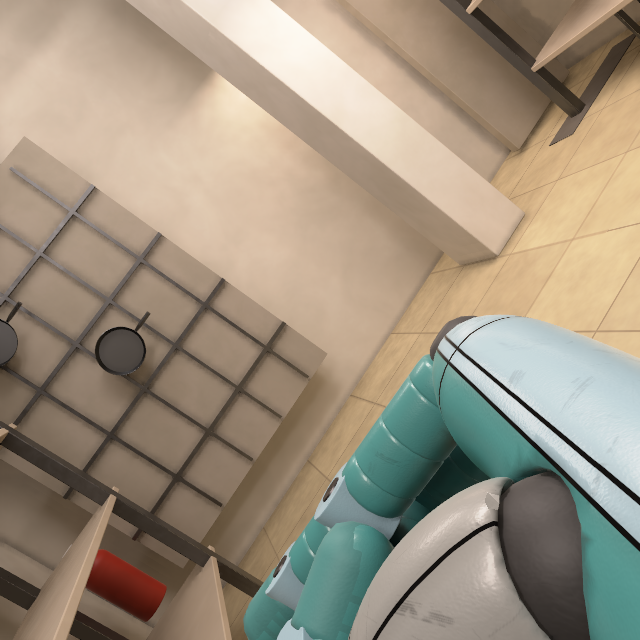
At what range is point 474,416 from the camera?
11.1 cm

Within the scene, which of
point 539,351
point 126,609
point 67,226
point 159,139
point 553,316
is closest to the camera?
point 539,351

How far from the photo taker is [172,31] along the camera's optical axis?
2.875 meters

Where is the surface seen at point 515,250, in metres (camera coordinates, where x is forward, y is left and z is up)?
(2.774, -0.911, 0.324)

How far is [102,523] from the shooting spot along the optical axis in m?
2.087

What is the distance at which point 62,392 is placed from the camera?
2.964 meters

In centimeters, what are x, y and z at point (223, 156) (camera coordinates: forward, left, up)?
(338.5, 54.9, 93.0)

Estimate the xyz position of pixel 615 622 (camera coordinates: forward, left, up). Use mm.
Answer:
(67, -33, -34)

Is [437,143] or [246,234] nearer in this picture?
[437,143]

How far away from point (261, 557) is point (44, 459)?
127.3cm

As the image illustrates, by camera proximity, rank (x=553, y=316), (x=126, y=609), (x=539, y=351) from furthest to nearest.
(x=126, y=609)
(x=553, y=316)
(x=539, y=351)

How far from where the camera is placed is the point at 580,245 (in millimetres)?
2275

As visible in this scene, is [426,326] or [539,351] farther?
[426,326]

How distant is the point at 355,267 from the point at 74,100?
1.796 meters

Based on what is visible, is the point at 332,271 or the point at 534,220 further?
the point at 332,271

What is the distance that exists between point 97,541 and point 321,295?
76.53 inches

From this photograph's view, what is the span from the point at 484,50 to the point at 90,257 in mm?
2576

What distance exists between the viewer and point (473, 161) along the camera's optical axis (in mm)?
3760

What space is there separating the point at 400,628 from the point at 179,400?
3.125 m

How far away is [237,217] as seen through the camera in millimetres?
3395

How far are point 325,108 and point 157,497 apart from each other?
2.092 m

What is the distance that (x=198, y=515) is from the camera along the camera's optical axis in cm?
310.6

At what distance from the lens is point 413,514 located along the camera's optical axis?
0.174 metres
